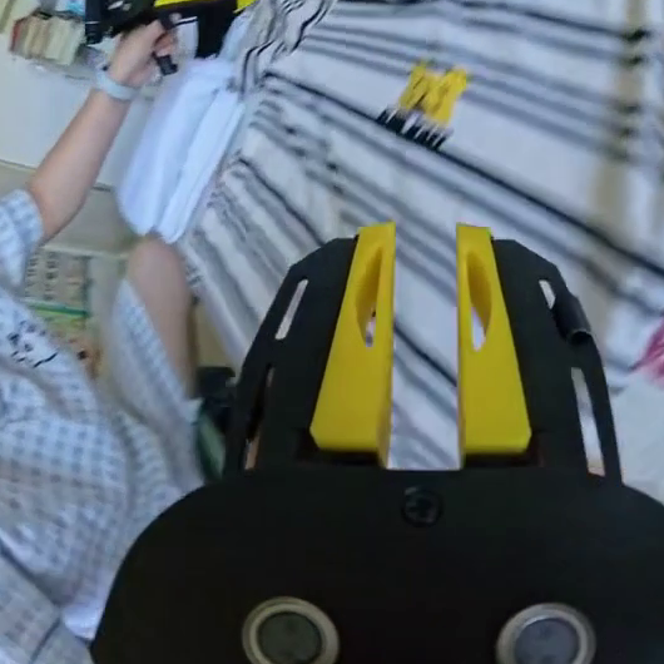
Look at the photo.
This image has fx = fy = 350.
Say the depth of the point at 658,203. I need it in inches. 4.7in
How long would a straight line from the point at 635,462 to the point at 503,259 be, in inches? 6.3in
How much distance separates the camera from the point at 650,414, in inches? 5.4in
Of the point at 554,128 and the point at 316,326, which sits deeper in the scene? the point at 554,128
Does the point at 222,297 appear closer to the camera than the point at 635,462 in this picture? no
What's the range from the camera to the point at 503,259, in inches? 3.5in
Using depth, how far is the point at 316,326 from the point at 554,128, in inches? 7.3in
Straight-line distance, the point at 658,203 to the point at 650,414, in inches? 4.5in
